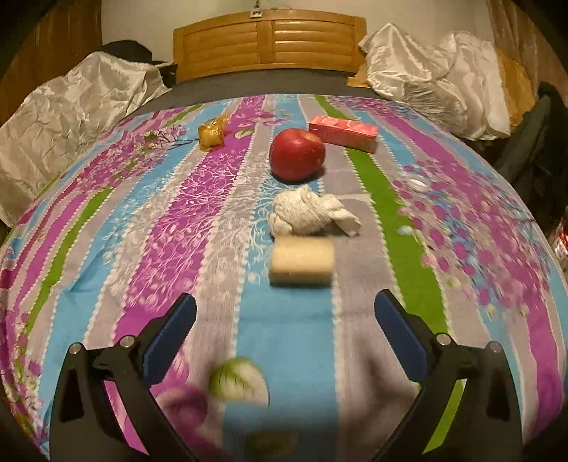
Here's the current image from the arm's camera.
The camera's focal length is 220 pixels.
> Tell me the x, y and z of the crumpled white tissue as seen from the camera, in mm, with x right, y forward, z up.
(21, 189, 20)
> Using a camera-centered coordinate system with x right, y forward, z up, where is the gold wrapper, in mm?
(-140, 364, 192)
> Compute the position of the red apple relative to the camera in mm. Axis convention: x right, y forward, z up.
(14, 265, 102)
